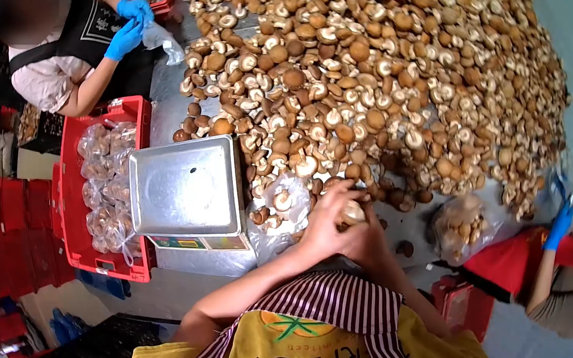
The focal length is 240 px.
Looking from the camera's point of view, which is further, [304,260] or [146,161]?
[146,161]

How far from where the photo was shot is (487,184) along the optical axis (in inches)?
22.15

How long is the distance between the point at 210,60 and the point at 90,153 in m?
0.603

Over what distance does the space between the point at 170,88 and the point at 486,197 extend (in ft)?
3.630

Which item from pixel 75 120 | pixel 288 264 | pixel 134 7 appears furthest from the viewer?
pixel 75 120

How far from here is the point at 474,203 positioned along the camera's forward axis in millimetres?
526

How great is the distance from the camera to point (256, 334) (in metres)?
0.239

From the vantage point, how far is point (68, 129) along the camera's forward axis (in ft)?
1.991

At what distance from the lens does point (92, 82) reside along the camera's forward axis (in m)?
0.497

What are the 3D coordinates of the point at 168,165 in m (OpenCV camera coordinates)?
(-0.319, -0.034, 0.588)

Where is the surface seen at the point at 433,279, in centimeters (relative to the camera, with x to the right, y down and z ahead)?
(105.3, 74.7, 136.2)

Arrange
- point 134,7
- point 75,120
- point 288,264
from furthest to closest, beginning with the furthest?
point 75,120
point 134,7
point 288,264

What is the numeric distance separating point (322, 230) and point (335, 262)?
0.267 m

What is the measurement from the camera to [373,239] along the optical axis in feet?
1.426

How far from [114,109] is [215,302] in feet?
2.365

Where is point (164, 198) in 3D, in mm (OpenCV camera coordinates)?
(-328, 57, 581)

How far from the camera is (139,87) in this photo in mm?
708

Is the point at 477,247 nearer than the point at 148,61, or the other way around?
the point at 477,247

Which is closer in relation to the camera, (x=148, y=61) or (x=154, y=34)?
(x=154, y=34)

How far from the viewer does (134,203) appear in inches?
22.94

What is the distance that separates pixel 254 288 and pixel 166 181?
1.263ft

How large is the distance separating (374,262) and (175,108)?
0.721 metres

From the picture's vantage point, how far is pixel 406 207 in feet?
1.902
